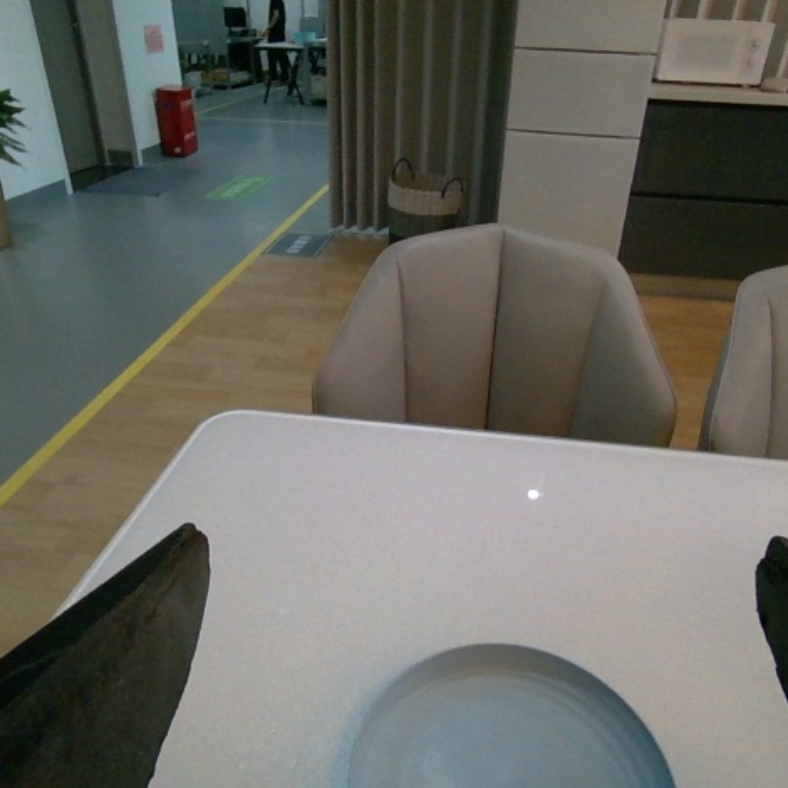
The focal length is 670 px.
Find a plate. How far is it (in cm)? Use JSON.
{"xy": [503, 738], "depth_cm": 45.4}
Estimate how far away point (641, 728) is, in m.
0.444
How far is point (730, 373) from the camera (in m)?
0.843
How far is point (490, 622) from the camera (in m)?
0.555
